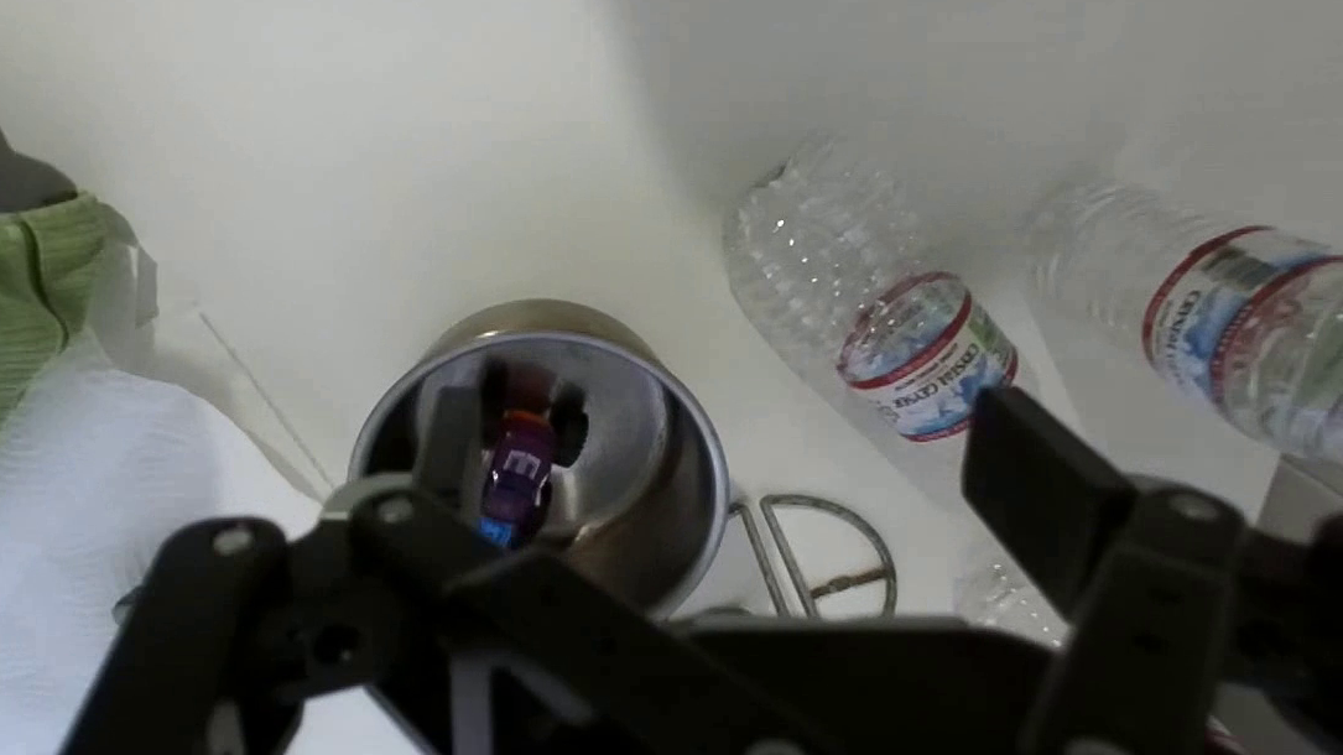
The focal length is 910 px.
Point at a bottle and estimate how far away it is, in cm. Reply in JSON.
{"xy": [1208, 292], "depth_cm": 31.0}
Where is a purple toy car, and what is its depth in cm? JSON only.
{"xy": [515, 496], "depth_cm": 40.8}
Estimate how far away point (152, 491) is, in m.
0.435
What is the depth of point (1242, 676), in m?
0.114
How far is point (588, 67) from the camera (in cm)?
38.6
